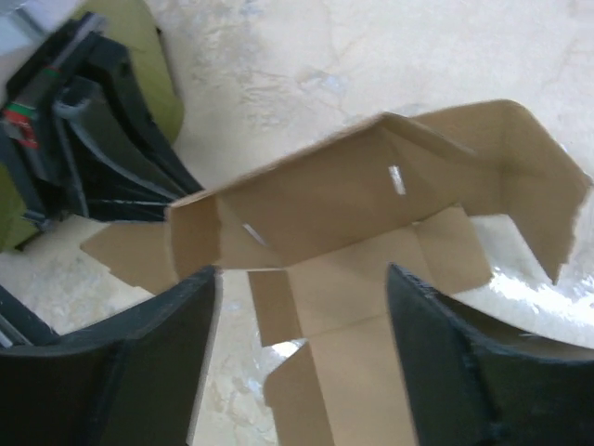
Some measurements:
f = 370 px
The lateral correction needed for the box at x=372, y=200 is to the right.
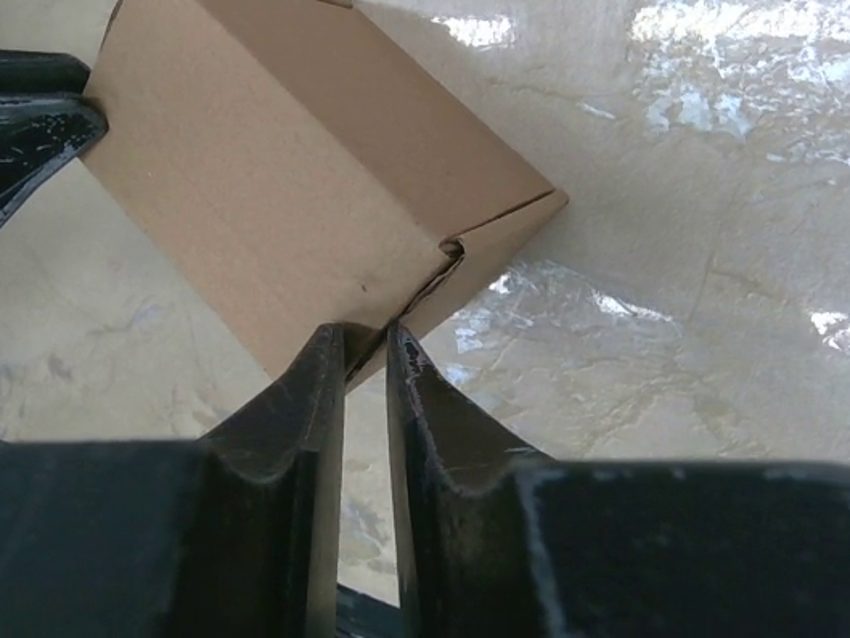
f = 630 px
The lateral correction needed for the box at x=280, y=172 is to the left.
